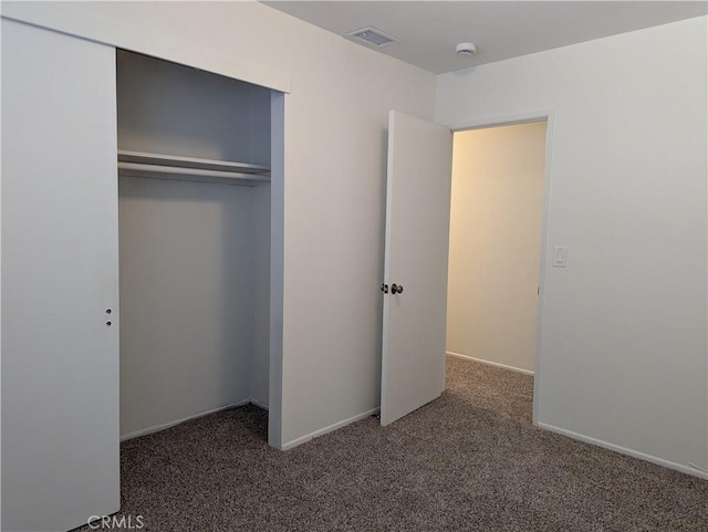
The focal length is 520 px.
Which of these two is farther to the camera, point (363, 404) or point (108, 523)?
point (363, 404)

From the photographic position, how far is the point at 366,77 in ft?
10.8

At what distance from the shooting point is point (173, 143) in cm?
315

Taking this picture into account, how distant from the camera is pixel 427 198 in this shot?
357 centimetres

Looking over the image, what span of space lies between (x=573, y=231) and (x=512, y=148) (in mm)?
1613

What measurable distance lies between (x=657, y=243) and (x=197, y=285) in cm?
272

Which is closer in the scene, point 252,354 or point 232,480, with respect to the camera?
point 232,480

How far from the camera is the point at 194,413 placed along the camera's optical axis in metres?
3.39

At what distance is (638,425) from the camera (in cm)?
299

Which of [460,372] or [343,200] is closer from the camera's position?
[343,200]

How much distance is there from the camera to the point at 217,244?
3.43m

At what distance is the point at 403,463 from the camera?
2.85m

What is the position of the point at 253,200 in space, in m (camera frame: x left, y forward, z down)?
(0.68, 3.58, -0.45)

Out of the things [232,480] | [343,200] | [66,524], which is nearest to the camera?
[66,524]

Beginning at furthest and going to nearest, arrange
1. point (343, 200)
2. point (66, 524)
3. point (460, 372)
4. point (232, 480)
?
point (460, 372), point (343, 200), point (232, 480), point (66, 524)

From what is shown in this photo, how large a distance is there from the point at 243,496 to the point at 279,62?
7.17ft

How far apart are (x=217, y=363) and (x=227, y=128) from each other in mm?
1556

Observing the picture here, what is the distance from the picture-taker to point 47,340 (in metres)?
2.03

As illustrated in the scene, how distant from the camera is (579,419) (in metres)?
3.23

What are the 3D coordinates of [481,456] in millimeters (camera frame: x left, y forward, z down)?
(-722, 2963, 1076)

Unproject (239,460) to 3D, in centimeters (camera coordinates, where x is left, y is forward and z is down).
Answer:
(62, 282, 105)

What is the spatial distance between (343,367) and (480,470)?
1013mm

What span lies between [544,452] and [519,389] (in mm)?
1107
